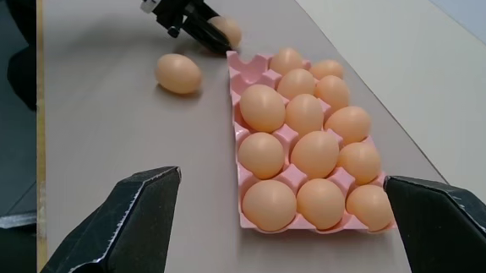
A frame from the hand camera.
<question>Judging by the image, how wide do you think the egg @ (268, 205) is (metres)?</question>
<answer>0.04 metres</answer>
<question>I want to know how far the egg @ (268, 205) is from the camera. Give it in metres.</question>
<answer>0.24 metres</answer>
